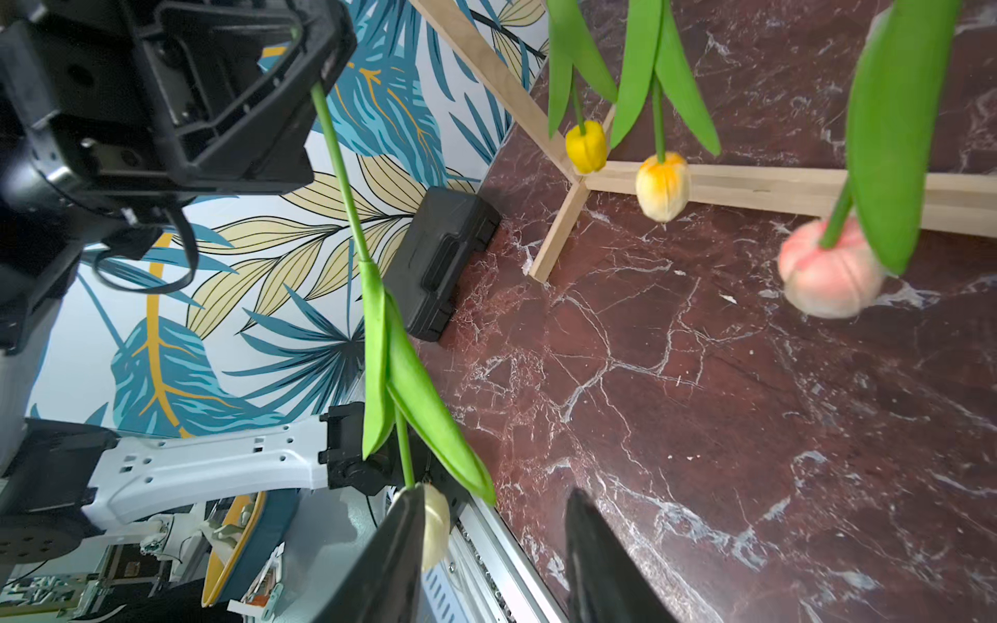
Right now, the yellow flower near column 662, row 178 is 23 centimeters from the gripper tips.
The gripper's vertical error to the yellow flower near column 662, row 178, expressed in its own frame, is 5 centimeters up.
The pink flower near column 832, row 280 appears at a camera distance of 17 centimeters.
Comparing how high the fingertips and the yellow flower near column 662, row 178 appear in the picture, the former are lower.
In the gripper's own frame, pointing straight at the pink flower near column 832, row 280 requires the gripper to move up.
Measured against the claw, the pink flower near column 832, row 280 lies right.
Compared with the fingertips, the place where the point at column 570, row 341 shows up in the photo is higher.
